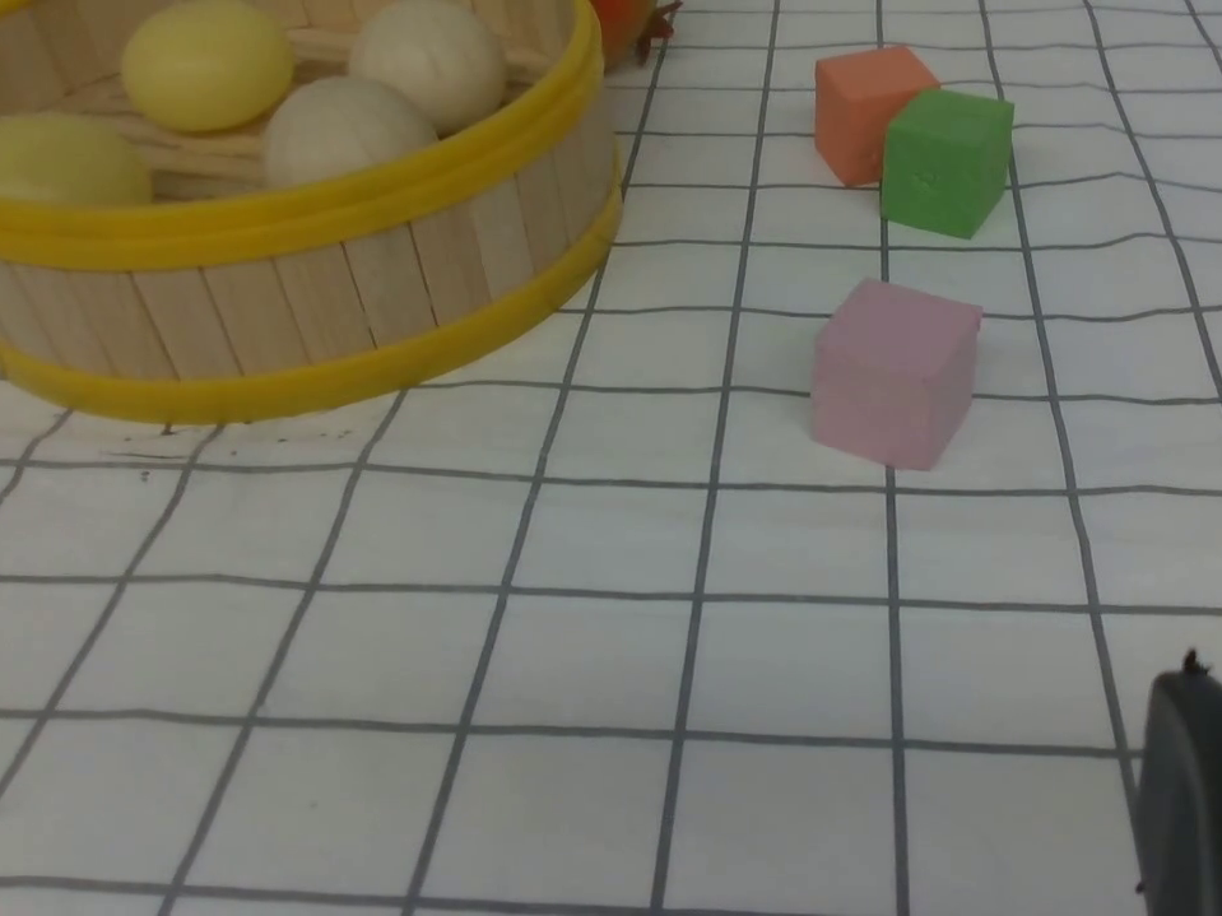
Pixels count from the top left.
1. Width across the green cube located at column 947, row 147, please. Round it.
4 centimetres
2. Estimate the camera's range to the green cube located at column 947, row 147. Round it.
39 centimetres
